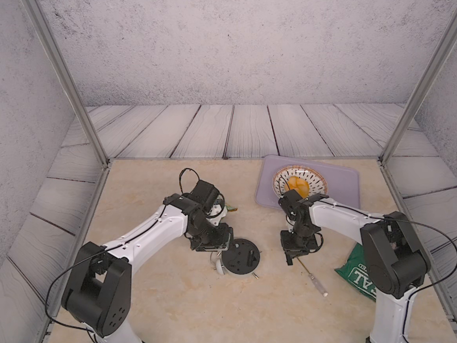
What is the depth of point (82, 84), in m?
1.011
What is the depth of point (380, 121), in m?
1.135
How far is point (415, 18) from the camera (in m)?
0.863
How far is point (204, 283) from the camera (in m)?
0.897
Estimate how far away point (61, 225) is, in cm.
96.2
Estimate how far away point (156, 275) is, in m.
0.919
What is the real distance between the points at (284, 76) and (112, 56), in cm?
56.1
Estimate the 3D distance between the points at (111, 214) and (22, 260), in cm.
33.1
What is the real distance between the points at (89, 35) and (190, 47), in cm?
30.2
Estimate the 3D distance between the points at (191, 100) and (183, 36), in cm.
22.2
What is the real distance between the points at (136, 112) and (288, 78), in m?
0.562
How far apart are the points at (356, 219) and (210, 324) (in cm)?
50.2
